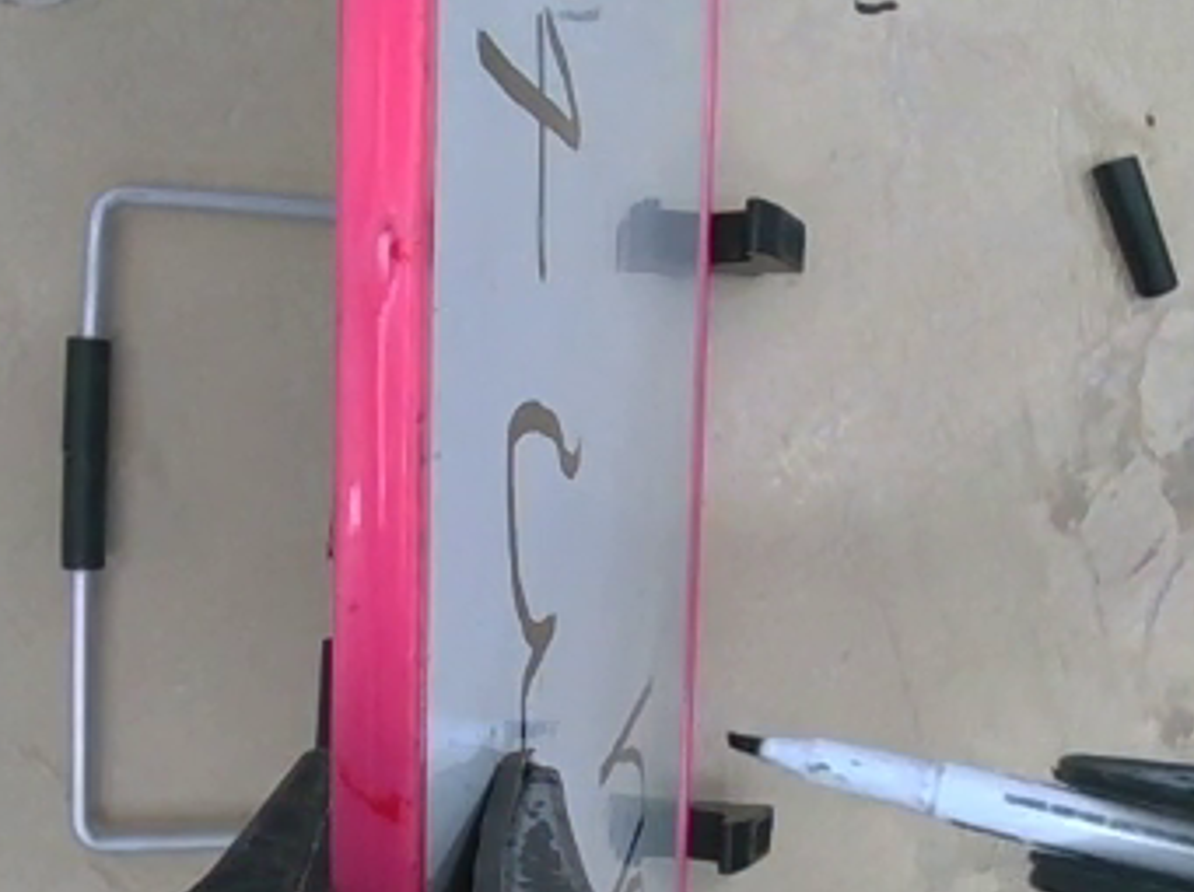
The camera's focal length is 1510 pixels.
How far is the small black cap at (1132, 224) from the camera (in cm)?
43.1
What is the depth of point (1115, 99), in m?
0.42
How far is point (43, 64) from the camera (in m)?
0.34
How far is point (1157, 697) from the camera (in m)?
0.45
